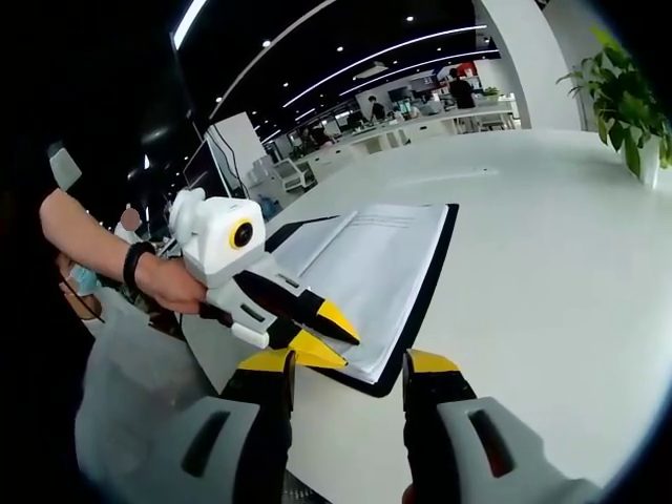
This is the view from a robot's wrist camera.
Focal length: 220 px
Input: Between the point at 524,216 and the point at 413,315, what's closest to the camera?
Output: the point at 413,315
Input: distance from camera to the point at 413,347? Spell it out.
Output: seventeen centimetres
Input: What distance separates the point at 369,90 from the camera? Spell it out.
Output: four hundred forty-three centimetres
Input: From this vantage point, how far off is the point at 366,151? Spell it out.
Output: two hundred eighty-one centimetres
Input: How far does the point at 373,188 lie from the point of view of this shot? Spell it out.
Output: fifty-eight centimetres
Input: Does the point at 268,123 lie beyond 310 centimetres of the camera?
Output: yes
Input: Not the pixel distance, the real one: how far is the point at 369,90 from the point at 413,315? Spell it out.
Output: six hundred two centimetres
